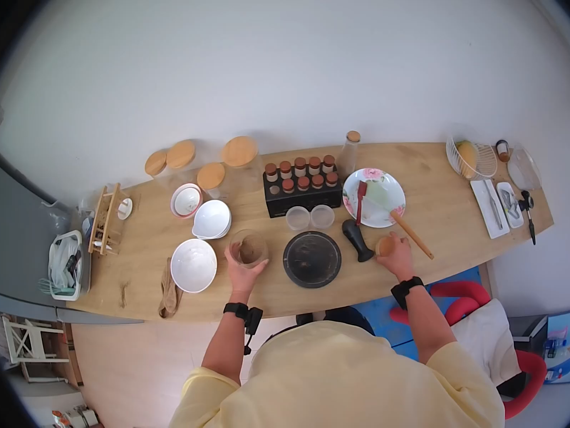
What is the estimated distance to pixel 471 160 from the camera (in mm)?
622

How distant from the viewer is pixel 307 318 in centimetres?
126.5

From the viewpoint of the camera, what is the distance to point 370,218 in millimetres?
610

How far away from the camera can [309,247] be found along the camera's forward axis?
21.60 inches

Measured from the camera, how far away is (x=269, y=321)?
1193 mm

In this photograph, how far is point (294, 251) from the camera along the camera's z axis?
54.6 centimetres

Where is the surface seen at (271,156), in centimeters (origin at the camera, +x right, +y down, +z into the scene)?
(-4.9, -20.4, 76.5)

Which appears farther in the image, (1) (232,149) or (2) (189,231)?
(2) (189,231)

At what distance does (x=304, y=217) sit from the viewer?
620 mm

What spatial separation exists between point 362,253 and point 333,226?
11.1 centimetres

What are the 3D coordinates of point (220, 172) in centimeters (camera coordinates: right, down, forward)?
(-17.8, -11.2, 57.1)

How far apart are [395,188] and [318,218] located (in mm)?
264

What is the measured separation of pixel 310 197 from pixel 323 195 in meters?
0.04

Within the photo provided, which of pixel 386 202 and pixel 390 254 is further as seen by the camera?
pixel 386 202

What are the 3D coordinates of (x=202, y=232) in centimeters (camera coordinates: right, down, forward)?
(-23.6, 5.2, 59.1)

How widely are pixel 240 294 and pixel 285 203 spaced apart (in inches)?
10.43

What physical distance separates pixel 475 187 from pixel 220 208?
0.96 m

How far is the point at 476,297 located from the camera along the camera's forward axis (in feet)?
1.99

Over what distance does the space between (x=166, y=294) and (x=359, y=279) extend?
1.849 ft

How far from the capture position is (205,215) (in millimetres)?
605
